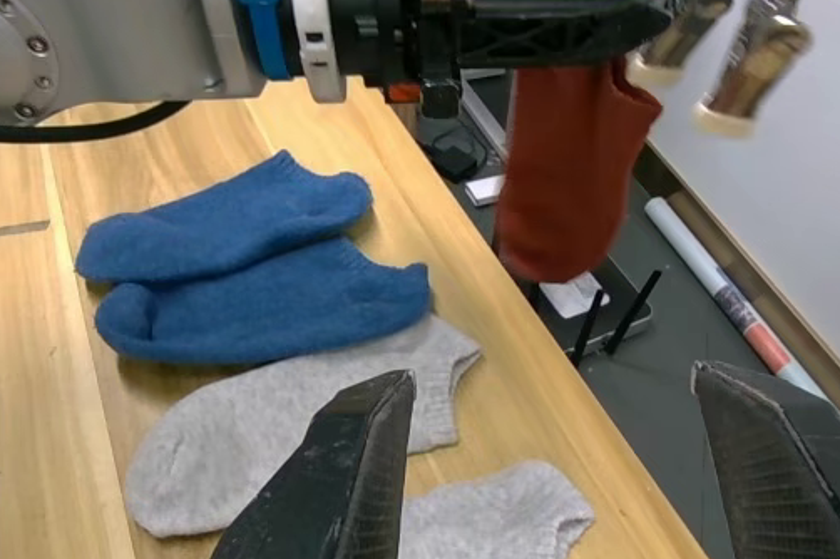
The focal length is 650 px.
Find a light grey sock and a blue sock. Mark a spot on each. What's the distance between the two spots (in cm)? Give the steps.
Light grey sock: at (487, 544), depth ~ 30.1 cm
Blue sock: at (278, 206), depth ~ 44.0 cm
Offset across the image ~ 23.2 cm
Depth offset = 44.0 - 30.1 = 13.9 cm
Distance = sqrt(offset across the image**2 + depth offset**2) = sqrt(23.2**2 + 13.9**2) = 27.0 cm
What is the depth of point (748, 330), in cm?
119.2
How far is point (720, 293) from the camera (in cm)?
124.9
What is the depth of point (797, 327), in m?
1.158
